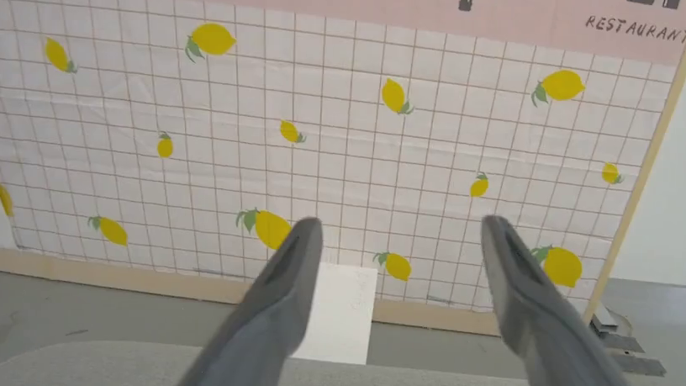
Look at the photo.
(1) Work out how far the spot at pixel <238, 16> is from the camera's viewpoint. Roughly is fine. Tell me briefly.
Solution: Approximately 71 centimeters.
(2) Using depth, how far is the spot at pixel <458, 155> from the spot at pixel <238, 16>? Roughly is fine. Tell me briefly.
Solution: About 45 centimeters, straight-line.
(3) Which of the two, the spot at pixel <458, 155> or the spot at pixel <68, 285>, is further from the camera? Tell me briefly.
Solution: My answer is the spot at pixel <68, 285>.
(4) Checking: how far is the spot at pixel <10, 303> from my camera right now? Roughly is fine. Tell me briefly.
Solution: I'd say 94 centimeters.
